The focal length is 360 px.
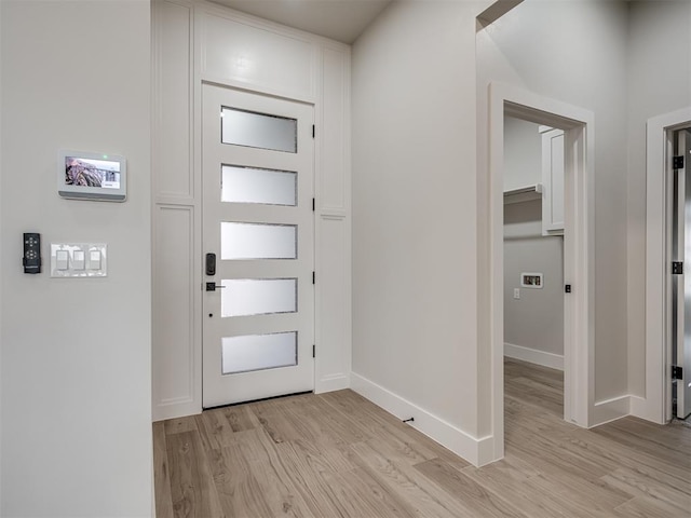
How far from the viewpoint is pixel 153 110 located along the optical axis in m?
2.55

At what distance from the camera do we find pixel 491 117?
2.05 m

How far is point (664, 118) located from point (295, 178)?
9.06ft

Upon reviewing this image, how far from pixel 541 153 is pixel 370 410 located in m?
3.20

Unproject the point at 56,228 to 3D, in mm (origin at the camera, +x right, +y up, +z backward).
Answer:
(-962, 103, -1202)

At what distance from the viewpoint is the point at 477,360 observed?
6.63 ft

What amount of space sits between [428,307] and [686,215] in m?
2.01

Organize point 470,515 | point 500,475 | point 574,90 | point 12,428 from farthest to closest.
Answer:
1. point 574,90
2. point 500,475
3. point 470,515
4. point 12,428

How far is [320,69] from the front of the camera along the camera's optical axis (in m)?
3.20

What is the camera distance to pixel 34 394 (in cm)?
118

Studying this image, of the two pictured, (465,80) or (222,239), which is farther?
(222,239)

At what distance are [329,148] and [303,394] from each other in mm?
2184

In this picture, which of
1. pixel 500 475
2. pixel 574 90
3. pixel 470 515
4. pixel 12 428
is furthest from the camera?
pixel 574 90

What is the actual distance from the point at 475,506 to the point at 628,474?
3.07ft

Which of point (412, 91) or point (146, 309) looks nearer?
point (146, 309)

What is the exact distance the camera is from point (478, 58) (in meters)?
2.02

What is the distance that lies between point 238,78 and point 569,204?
2.68 metres

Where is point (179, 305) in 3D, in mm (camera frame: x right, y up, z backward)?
(-1224, -347, -2664)

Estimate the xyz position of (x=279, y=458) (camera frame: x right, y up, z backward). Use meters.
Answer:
(-0.39, -1.16, -2.10)

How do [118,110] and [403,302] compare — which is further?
[403,302]

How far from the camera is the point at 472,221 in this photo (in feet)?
6.72

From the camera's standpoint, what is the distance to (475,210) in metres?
2.03

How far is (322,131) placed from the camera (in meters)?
3.21
